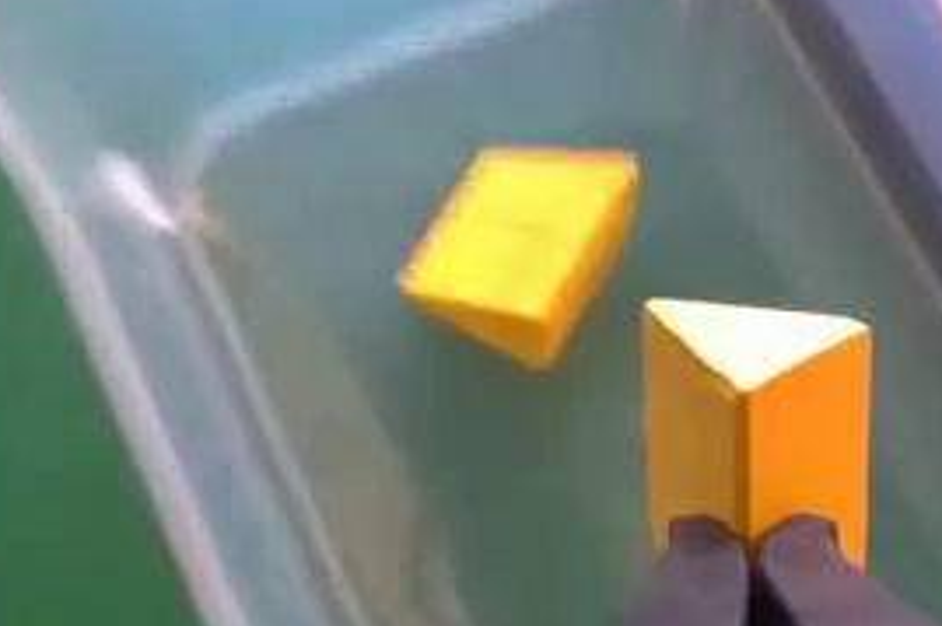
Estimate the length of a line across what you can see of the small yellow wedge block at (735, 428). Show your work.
Physical size ≈ 2.3 cm
Edge pixels: (644, 425), (872, 434)
Apparent size = √((872 − 644)² + (434 − 425)²) = 228 px
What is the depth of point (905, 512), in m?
0.195
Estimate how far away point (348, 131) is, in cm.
20.4
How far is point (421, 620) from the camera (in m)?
0.184
